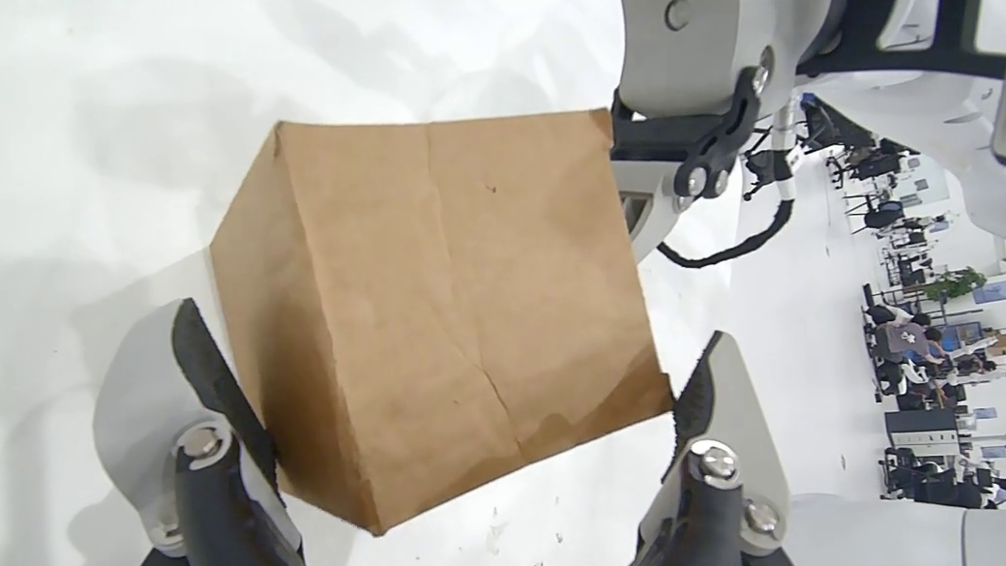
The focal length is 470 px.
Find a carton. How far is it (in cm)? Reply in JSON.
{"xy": [444, 306], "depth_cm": 9.6}
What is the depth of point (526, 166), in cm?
10.8
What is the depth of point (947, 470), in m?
4.046
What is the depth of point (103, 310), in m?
0.128
